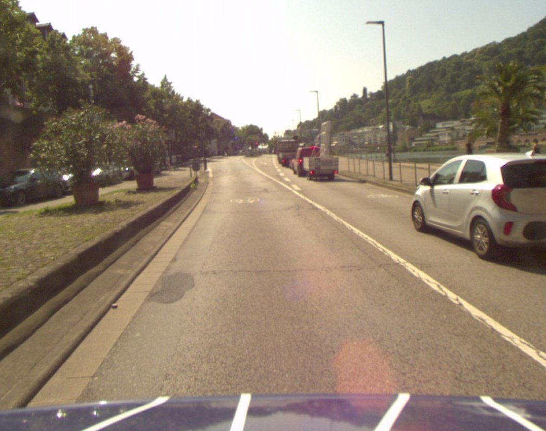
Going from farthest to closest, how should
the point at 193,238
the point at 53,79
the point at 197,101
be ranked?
the point at 197,101
the point at 53,79
the point at 193,238

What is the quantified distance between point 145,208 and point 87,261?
569 cm

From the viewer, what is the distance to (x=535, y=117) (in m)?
30.3

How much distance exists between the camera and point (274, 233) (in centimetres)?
1018

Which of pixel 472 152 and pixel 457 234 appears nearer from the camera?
pixel 457 234

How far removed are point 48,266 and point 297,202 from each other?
11.5 metres

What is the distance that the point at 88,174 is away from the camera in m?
12.3

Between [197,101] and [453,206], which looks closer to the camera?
[453,206]

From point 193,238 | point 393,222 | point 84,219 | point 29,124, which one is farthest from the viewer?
point 29,124

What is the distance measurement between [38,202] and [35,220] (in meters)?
9.83

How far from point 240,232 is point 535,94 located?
22284 millimetres

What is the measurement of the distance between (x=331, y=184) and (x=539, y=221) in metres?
18.6

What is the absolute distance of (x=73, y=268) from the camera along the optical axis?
5.59 meters

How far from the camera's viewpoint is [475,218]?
6.64 meters

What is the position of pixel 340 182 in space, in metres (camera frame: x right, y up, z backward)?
(3.57, 1.81, -25.45)

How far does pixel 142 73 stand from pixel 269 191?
1100 inches

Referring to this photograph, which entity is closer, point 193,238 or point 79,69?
point 193,238

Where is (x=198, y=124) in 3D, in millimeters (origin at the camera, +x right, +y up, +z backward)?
(-11848, 14463, -72364)

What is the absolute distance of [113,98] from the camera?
1619 inches

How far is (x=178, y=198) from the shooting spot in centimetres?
1475

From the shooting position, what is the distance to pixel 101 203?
13633 millimetres

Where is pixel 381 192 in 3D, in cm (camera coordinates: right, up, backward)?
(437, 98, -1942)

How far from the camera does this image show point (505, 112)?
2580 centimetres
